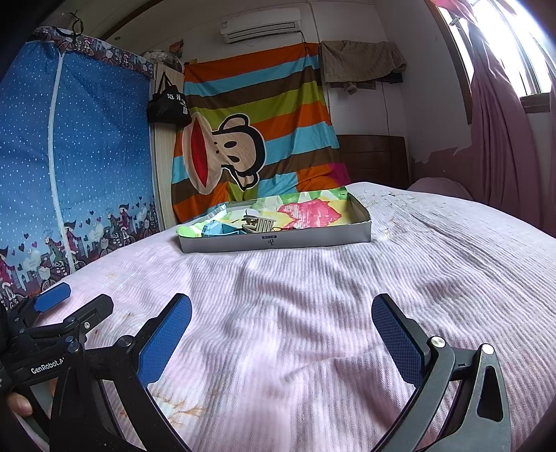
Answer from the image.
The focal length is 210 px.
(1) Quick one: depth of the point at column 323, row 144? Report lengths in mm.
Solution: 1519
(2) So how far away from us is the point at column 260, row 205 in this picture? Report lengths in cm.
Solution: 57.1
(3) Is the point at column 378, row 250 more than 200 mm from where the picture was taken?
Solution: Yep.
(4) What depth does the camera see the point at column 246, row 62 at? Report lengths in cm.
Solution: 145.0
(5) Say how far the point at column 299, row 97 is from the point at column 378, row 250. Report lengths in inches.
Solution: 66.9
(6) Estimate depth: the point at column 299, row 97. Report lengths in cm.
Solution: 150.7
